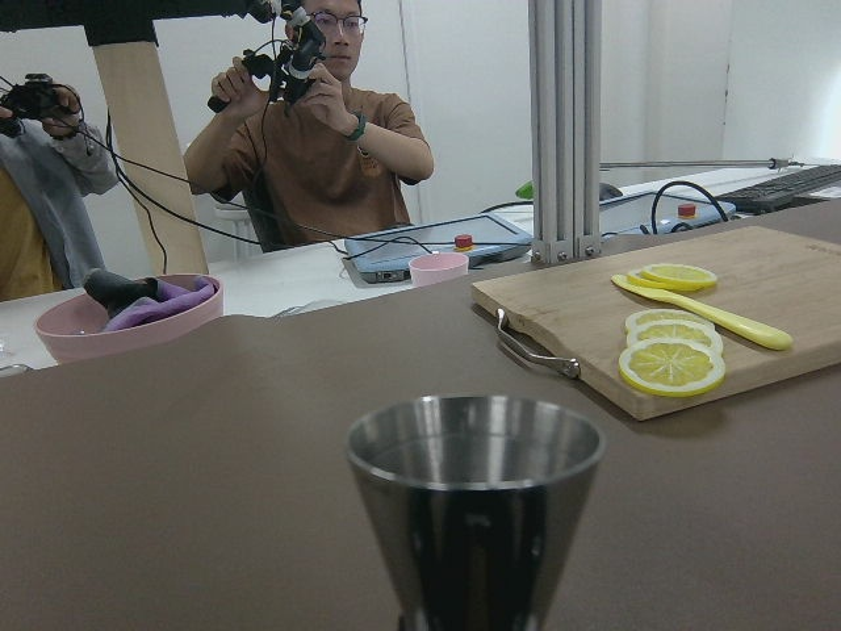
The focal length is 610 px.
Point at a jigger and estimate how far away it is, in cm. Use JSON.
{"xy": [518, 456], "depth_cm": 22.3}
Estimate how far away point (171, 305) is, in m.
0.653
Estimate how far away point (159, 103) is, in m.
1.012
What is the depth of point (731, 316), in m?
0.410
